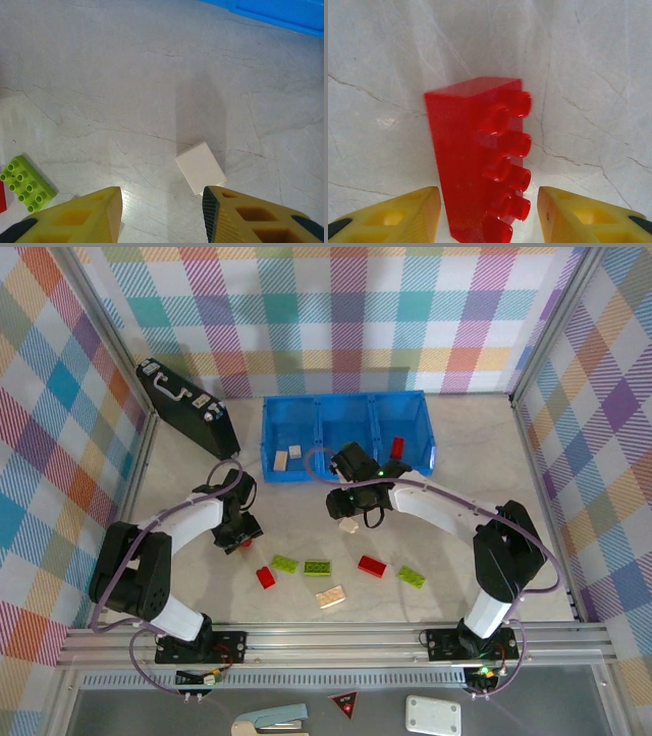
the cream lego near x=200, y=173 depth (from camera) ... 7 inches.
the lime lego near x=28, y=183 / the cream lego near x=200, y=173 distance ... 7 inches.
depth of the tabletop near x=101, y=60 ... 8 inches.
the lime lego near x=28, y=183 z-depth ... 9 inches.
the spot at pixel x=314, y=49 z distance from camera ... 7 inches.
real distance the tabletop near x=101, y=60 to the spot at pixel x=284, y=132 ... 7 inches.
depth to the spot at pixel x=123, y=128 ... 8 inches.
